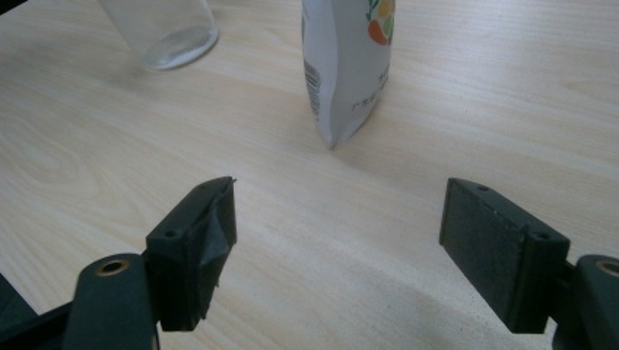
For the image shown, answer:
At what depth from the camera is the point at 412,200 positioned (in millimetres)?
162

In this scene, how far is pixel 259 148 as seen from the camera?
8.15 inches

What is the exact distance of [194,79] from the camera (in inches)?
10.65

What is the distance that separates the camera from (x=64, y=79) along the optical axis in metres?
0.32

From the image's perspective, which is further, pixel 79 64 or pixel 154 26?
pixel 79 64

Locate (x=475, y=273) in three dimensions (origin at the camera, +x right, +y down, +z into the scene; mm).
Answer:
(44, 26, 84)

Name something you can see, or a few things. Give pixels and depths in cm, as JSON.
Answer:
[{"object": "jar", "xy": [164, 25], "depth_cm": 26.2}, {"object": "pouch", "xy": [351, 66], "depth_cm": 15.5}]

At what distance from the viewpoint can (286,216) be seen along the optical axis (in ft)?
0.56

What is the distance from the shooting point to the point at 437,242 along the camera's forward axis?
14.7 centimetres

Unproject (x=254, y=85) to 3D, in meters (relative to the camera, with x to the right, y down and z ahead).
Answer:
(-0.042, -0.070, 0.248)

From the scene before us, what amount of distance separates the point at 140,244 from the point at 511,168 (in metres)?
0.21

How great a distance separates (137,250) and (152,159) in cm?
7.0

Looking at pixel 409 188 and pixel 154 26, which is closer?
pixel 409 188

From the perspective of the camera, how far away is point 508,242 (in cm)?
7.0

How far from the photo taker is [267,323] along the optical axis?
0.14 metres

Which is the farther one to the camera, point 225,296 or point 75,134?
point 75,134

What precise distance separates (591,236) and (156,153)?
24.9 cm

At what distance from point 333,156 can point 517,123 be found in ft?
0.35
